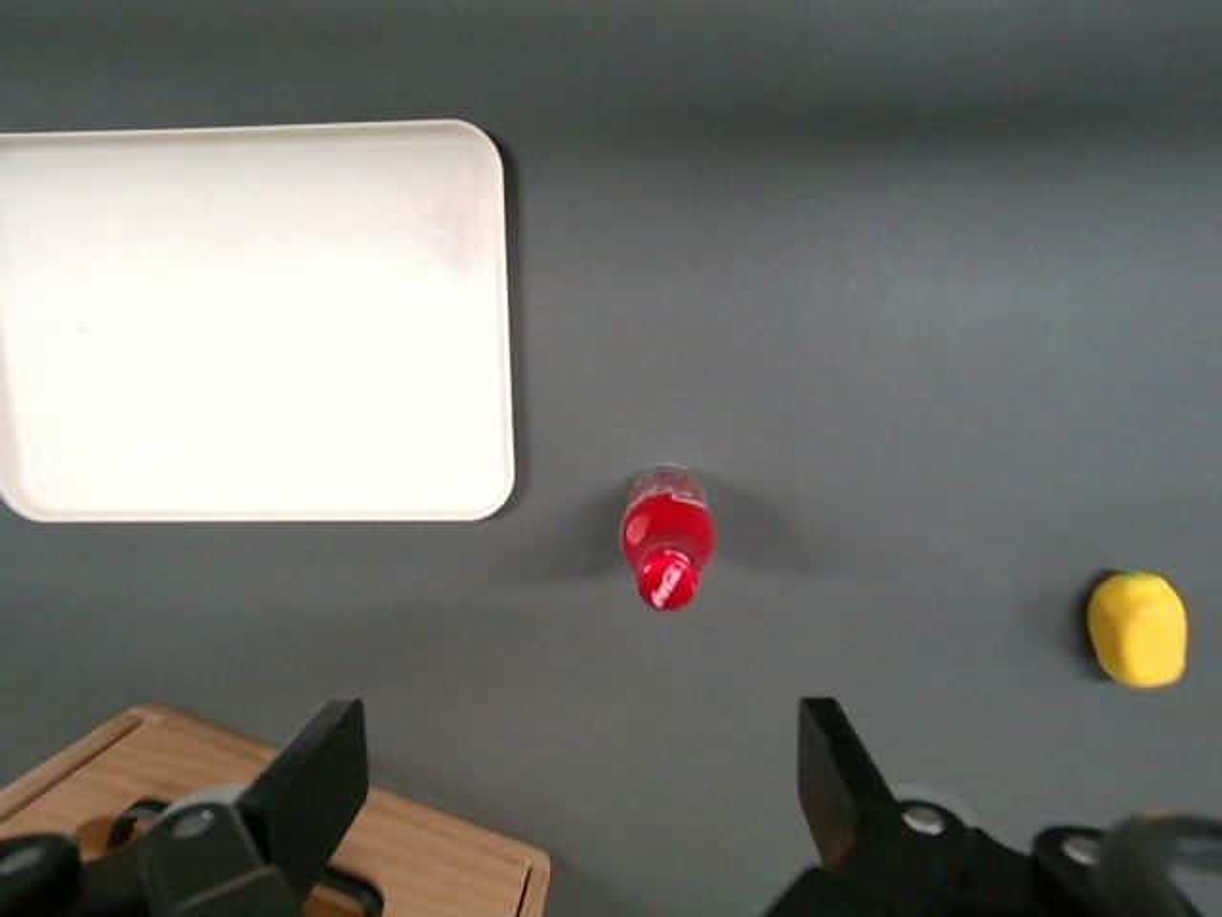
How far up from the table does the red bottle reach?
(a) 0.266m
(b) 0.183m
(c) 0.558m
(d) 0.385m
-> b
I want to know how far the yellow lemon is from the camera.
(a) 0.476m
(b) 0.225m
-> a
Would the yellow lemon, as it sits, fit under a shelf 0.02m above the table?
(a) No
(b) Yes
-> a
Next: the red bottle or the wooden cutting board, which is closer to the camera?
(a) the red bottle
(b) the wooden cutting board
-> a
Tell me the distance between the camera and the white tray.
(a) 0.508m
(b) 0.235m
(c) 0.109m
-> a
